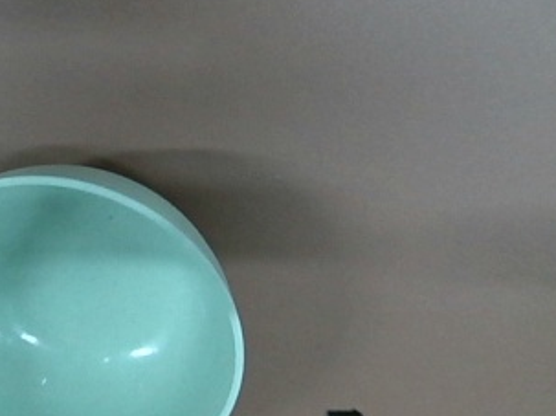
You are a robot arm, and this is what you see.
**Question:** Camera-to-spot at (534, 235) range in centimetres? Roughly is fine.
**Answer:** 29 centimeters

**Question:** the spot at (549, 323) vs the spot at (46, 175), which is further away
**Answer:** the spot at (549, 323)

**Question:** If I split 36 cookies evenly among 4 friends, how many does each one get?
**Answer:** 9 cookies

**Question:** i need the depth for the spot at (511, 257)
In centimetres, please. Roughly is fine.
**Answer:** 30 centimeters

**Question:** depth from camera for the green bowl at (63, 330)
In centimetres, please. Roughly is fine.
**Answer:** 30 centimeters

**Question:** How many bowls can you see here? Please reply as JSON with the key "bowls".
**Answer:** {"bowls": 1}

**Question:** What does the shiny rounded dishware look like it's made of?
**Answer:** Smooth plastic or glazed ceramic

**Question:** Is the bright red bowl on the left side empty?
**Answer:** It looks empty in the part that shows, but the bowl is pale green, not red.

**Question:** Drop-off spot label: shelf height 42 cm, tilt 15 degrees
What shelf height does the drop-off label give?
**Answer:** 42 cm

